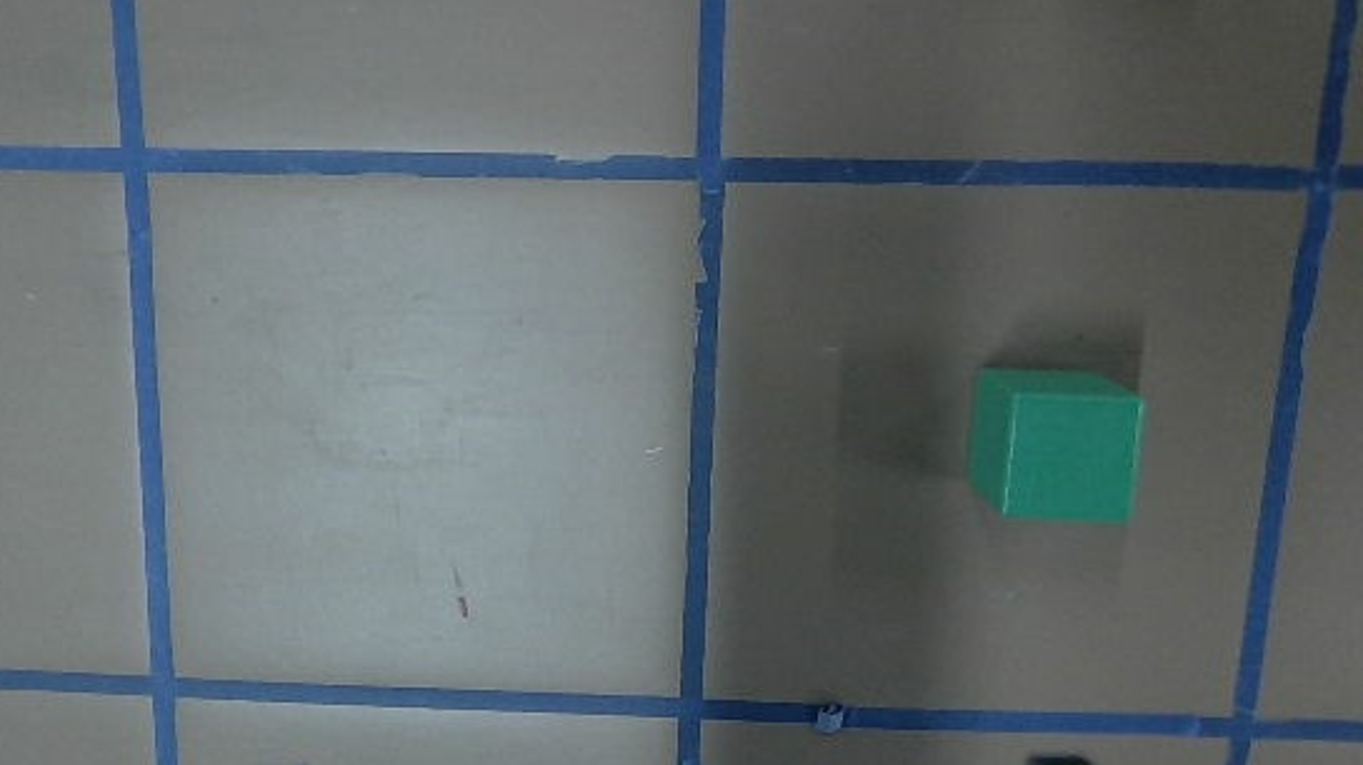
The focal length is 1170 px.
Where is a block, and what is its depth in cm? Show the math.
Position in the image: (1054, 443)
Opposite edges: (971, 437), (1140, 452)
Size in pixels = √((1140 − 971)² + (452 − 437)²) = 170 px
Real size ≈ 6.3 cm
Depth = focal length × real size ÷ size in pixels = 1170 × 6.3 ÷ 170 = 43.4 cm
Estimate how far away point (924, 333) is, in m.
0.480
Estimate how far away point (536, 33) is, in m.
0.460
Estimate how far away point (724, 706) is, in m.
0.525
